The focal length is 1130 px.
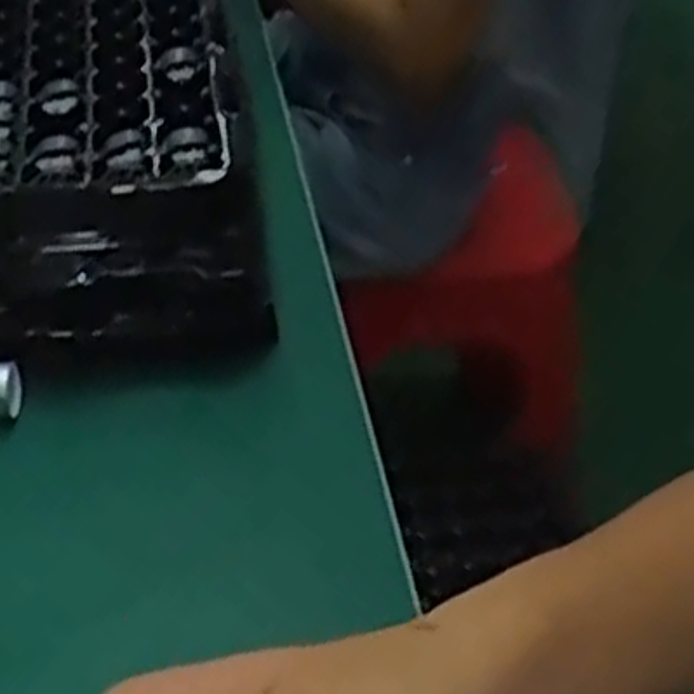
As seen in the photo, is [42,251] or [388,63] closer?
[42,251]

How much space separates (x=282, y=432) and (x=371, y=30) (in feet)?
1.631

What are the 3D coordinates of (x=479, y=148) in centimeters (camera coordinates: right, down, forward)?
(13.1, -19.6, 112.3)

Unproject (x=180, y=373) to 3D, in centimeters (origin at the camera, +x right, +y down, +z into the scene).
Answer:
(-9.5, 1.5, 65.0)

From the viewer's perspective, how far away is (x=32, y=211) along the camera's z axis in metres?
0.633

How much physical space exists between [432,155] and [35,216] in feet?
1.781

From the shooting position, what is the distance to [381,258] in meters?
1.111

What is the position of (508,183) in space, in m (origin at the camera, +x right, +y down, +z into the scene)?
(0.170, -0.172, 1.191)

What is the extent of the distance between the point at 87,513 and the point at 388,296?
0.557 m

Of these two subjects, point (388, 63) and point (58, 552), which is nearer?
point (58, 552)

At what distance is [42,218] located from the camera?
24.99 inches

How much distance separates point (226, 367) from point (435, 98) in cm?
50.2

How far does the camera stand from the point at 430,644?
0.283 metres

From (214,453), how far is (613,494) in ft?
1.523

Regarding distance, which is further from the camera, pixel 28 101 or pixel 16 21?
pixel 16 21

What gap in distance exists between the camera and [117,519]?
624mm

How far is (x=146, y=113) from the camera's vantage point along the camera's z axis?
72.5cm

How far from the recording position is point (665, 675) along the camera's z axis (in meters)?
0.348

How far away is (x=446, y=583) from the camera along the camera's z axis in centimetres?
99.5

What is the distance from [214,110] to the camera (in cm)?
73.6

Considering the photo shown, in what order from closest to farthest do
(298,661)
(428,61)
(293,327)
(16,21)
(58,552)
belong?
(298,661) < (58,552) < (293,327) < (16,21) < (428,61)

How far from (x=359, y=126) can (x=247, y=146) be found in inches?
14.96

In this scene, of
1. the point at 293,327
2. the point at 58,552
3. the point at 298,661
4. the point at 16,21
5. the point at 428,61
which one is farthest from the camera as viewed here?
the point at 428,61
